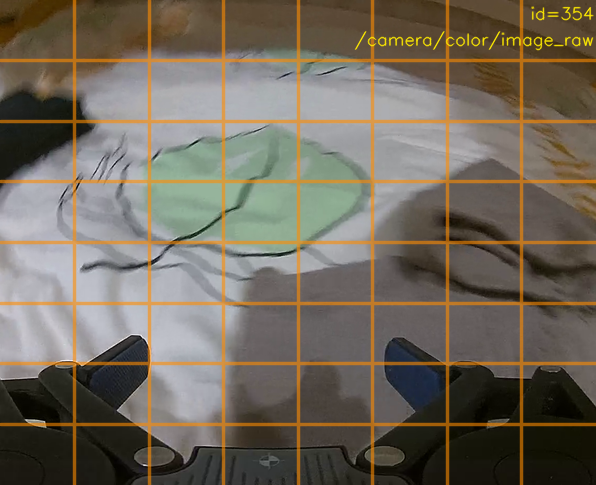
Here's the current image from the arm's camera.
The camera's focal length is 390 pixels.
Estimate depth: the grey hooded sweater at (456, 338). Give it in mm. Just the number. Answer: 207
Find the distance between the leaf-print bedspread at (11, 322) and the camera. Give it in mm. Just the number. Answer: 192
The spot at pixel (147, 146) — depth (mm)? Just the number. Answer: 398
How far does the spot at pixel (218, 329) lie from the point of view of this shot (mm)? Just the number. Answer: 214
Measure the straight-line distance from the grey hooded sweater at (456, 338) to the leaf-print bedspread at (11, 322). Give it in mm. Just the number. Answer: 272
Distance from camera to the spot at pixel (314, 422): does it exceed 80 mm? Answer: yep
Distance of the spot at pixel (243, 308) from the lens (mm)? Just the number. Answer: 230
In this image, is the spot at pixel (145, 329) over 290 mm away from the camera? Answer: nope
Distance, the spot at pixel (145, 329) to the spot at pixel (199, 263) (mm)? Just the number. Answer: 63
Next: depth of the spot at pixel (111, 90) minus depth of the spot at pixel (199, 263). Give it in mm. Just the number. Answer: 259
